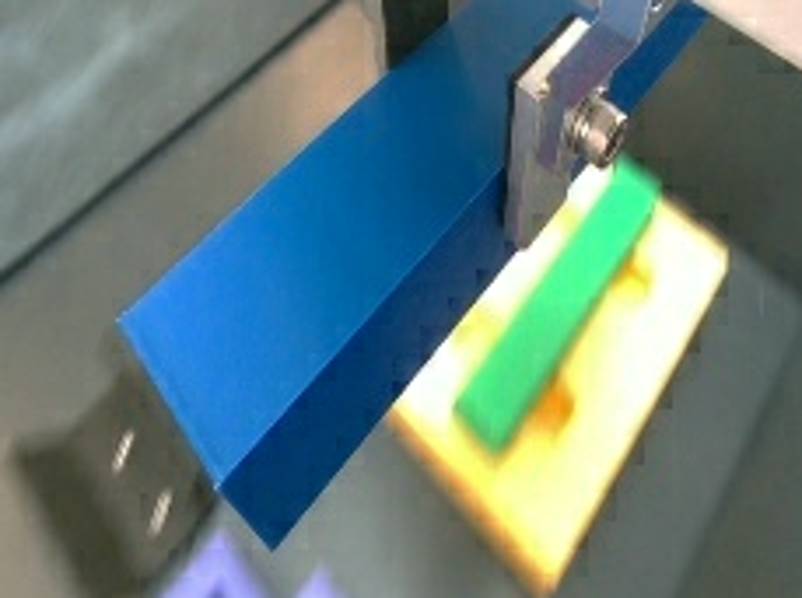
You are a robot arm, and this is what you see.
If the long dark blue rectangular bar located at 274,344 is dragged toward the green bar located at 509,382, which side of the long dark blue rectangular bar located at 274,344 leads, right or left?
Right.
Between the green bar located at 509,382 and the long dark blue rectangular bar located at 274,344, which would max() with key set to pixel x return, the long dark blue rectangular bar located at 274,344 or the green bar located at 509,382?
The green bar.
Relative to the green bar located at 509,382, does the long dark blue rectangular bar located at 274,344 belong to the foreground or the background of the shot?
The foreground.
